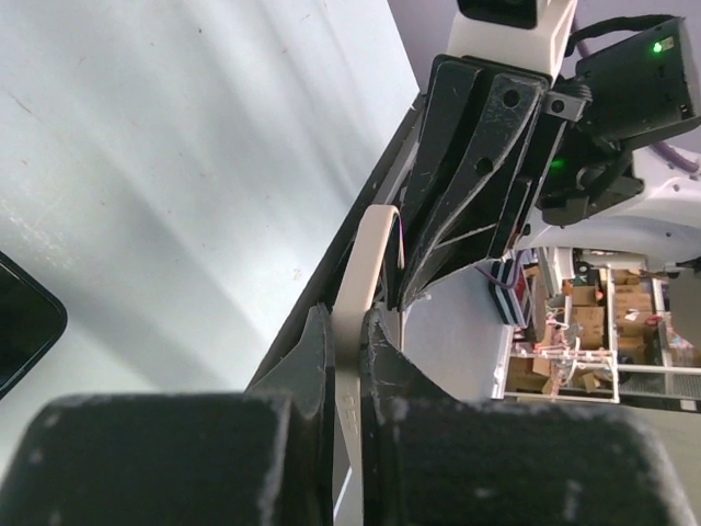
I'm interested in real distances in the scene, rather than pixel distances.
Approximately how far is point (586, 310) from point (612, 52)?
4447 mm

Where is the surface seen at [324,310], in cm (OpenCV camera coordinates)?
(-1.0, 1.4, 13.8)

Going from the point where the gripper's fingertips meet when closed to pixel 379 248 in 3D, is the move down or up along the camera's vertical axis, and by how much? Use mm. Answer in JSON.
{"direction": "up", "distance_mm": 24}

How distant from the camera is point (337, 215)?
17.52 inches

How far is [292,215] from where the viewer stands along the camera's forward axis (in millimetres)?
383

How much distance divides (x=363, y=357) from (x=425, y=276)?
0.134 meters

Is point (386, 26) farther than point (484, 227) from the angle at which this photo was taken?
Yes

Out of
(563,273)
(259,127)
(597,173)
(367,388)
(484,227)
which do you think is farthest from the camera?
(563,273)

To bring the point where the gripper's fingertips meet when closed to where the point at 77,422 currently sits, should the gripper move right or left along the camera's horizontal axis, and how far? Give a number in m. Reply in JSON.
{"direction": "left", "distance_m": 0.020}

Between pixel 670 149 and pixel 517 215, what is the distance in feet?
0.677

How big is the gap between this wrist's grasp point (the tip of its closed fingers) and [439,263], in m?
0.101

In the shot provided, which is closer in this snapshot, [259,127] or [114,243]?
[114,243]

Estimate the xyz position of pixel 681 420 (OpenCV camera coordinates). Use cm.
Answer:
(281.2, 132.2, 363.8)

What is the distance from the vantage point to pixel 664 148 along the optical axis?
13.35 inches

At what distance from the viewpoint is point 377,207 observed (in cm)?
16.7

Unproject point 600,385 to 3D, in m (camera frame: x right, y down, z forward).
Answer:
(2.176, 1.050, 3.746)

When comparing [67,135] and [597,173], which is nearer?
[67,135]

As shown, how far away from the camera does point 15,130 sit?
0.210 meters

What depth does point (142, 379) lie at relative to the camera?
256 mm

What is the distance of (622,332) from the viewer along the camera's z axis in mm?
4033

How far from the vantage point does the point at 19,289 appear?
198mm

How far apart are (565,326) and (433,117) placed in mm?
4139

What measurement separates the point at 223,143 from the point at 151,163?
6.6 cm

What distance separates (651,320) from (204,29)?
468.3 cm

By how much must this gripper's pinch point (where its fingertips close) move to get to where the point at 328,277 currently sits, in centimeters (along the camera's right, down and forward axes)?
(-2.5, -0.6, 27.9)

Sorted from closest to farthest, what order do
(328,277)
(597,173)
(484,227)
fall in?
1. (484,227)
2. (597,173)
3. (328,277)

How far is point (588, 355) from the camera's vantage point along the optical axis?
3.739 metres
